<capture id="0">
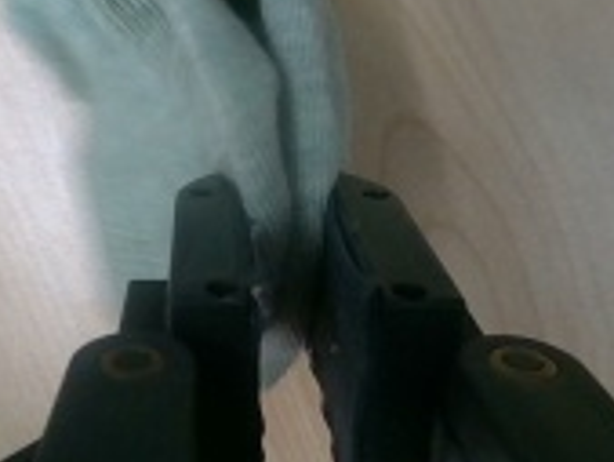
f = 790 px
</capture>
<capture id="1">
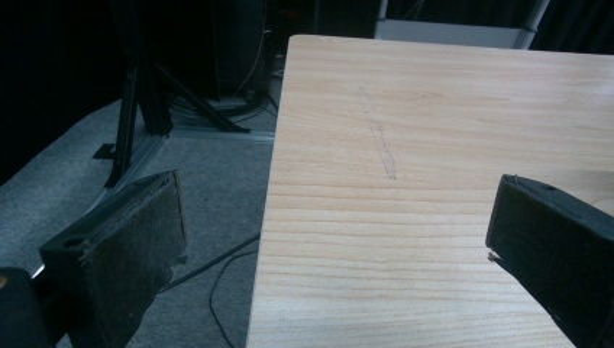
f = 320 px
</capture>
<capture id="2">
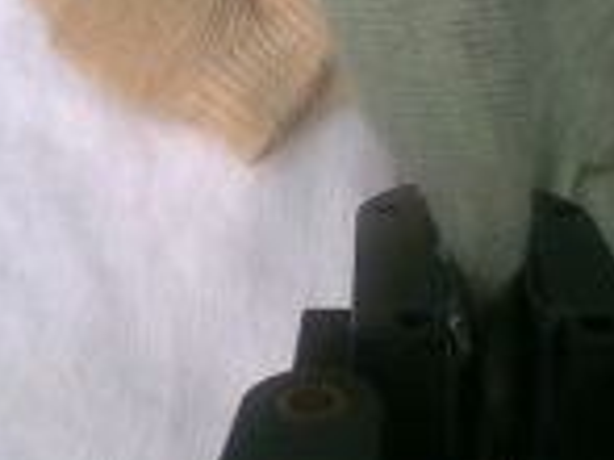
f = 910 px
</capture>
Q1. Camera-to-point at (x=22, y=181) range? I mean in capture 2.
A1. Approximately 0.123 meters

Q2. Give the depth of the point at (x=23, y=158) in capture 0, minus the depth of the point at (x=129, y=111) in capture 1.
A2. -0.953 meters

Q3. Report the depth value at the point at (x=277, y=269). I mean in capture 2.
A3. Approximately 0.130 meters

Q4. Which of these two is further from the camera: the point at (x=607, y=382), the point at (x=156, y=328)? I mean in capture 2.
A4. The point at (x=156, y=328)

